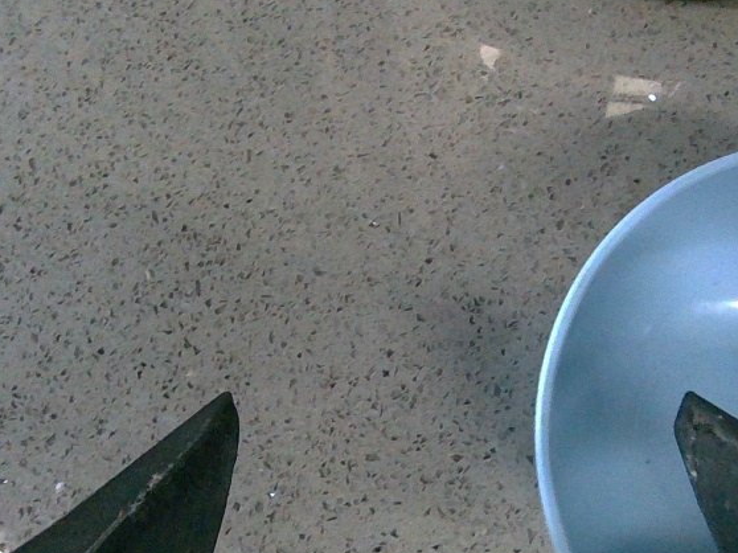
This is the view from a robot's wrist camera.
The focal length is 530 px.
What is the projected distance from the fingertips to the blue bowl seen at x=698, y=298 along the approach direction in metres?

0.058 metres

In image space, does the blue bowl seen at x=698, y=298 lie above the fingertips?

Yes

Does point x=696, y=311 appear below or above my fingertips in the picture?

Above

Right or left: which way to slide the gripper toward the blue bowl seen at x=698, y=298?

Right

